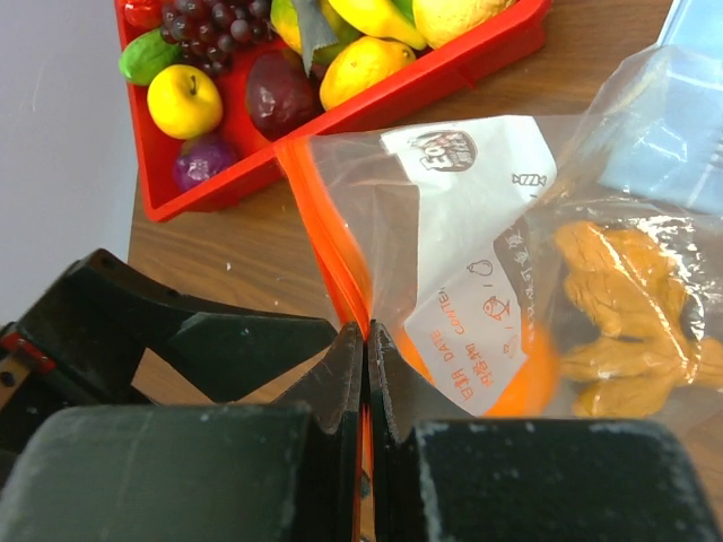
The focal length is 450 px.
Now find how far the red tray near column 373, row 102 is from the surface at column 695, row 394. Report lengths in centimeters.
Approx. 28.0 centimeters
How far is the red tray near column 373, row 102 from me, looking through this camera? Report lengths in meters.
Approx. 0.326 meters
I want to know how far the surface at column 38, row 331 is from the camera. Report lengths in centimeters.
Approx. 16.8 centimeters
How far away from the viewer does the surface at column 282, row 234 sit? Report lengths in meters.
Approx. 0.482 meters
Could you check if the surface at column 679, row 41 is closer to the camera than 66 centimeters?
Yes
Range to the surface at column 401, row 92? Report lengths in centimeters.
Approx. 31.9 centimeters
